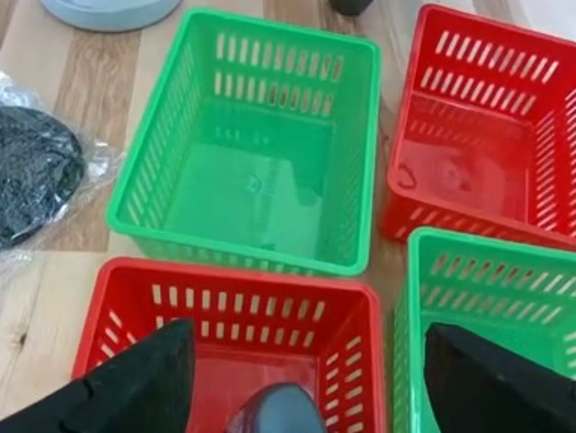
Side to side, the width of the green basket near (244,188) is about 11 centimeters.
The picture puts the green basket near (244,188) at a depth of 29 centimeters.
